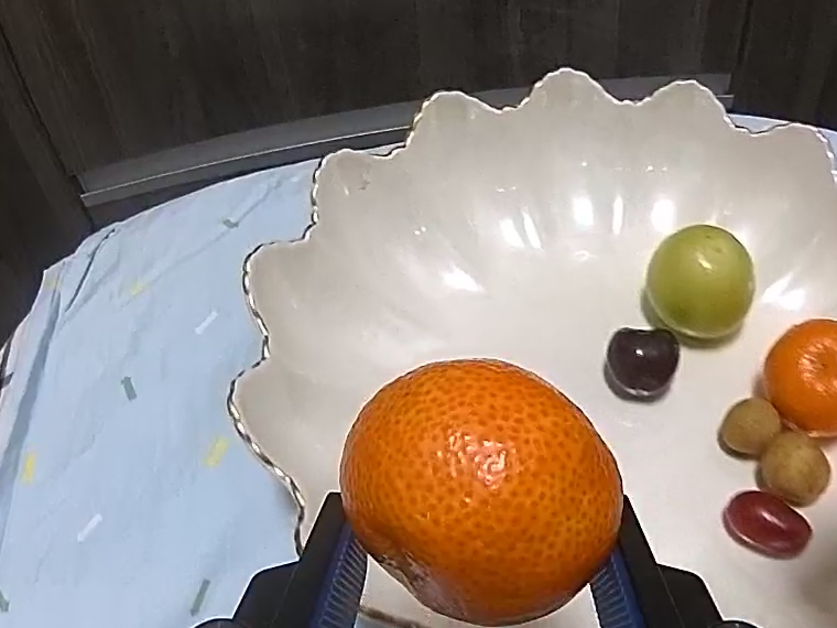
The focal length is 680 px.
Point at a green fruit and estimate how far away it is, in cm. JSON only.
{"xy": [700, 270], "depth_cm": 26.4}
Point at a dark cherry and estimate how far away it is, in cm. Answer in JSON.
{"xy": [639, 354], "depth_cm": 26.0}
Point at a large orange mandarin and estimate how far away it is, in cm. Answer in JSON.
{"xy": [480, 484], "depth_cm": 8.9}
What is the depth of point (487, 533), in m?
0.088
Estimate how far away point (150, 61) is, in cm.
43.9
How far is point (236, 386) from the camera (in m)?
0.206
